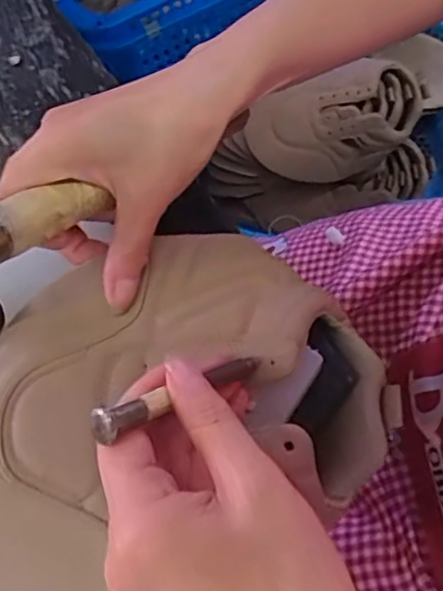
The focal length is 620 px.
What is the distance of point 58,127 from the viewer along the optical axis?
0.270 meters

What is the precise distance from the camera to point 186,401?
9.34 inches

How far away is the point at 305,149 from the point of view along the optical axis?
789 millimetres

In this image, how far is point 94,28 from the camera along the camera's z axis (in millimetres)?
760

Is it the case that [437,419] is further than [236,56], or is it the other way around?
[437,419]

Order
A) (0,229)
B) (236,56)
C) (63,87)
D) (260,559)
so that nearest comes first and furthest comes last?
(260,559), (0,229), (236,56), (63,87)

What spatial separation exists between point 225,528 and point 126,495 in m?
0.034

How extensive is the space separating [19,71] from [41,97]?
2.8 cm

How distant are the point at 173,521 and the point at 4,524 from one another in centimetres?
9.3

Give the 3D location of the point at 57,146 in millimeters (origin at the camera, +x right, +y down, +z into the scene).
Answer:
(-73, -66, 271)

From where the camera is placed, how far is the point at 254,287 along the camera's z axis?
0.306 meters

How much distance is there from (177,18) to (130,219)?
62.6 cm

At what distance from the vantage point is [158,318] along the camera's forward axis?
300mm

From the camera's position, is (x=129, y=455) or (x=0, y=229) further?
(x=0, y=229)

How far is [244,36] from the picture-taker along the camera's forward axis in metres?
0.290

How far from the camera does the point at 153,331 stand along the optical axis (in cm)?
29.7

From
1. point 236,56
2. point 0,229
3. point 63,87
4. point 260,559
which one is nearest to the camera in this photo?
point 260,559

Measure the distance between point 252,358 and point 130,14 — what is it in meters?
0.637

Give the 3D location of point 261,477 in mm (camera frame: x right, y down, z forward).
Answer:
(14, 61, 220)

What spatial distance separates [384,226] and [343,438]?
0.279 m

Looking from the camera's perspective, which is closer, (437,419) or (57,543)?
(57,543)

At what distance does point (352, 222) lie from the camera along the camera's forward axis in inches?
22.31

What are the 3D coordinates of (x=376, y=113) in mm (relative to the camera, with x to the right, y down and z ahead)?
(200, -235, 765)
